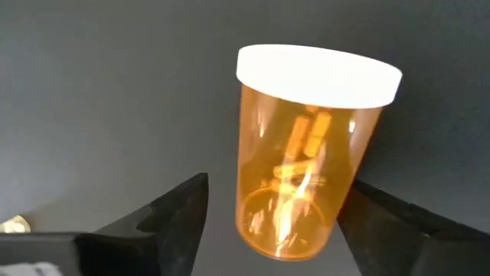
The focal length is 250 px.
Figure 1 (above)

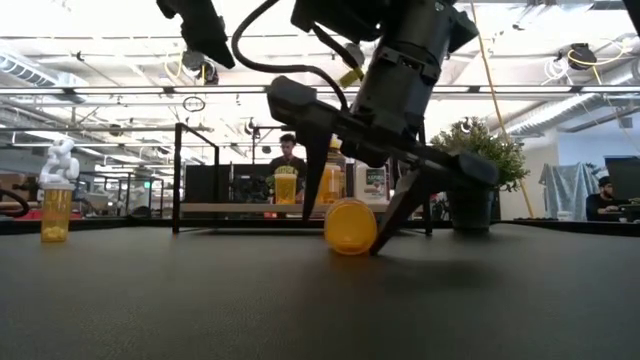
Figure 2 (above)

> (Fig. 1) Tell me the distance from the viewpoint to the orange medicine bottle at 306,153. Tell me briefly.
2.8 inches from the camera.
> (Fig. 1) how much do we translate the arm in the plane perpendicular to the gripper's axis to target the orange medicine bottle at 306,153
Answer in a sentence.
Jog 0.3 inches to the right and 1.1 inches up.
